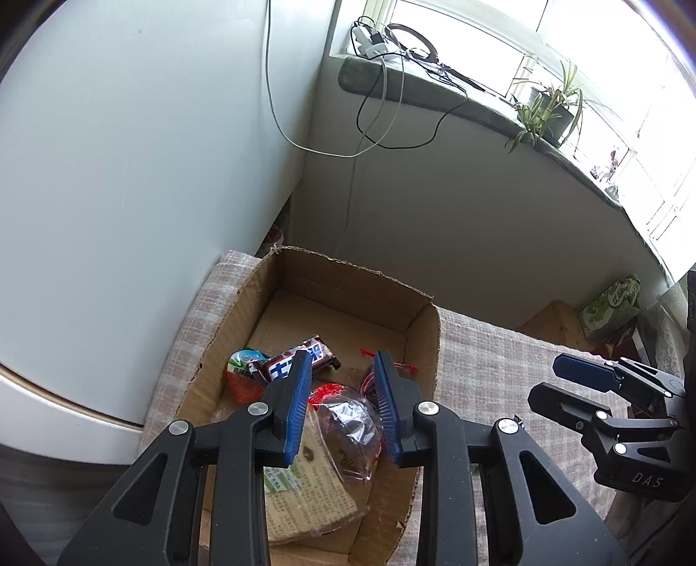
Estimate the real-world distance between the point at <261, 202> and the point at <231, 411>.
About 12.8 in
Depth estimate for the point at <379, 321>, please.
About 11.2 in
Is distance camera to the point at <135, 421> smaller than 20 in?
Yes
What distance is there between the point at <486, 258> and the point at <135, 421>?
About 32.7 in
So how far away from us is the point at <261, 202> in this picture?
About 16.1 in
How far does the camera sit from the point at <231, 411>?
About 8.1 in
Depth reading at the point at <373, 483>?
About 7.6 in
